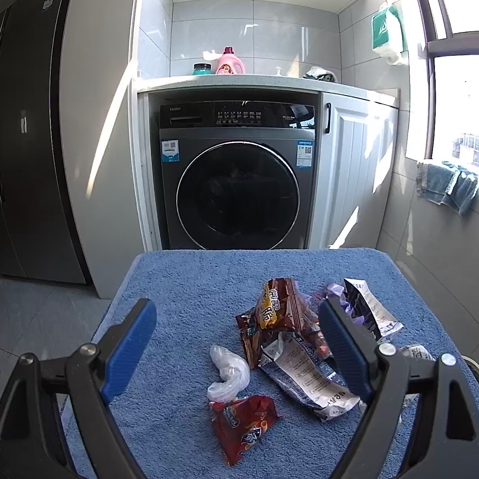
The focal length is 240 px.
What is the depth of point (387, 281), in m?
0.421
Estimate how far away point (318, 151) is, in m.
0.886
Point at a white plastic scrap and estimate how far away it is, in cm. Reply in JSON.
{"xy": [227, 374], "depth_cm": 24.0}
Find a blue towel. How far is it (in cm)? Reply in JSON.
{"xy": [183, 284], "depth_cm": 42.9}
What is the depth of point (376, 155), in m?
0.904
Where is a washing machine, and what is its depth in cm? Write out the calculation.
Pixel: (237, 179)
Edge pixels: (161, 174), (314, 176)
Apparent size = √((314 − 161)² + (176 − 174)²) = 153 px
True size ≈ 60.0 cm
Depth = focal length × true size / apparent size = 240 × 60.0 / 153 = 94.1 cm
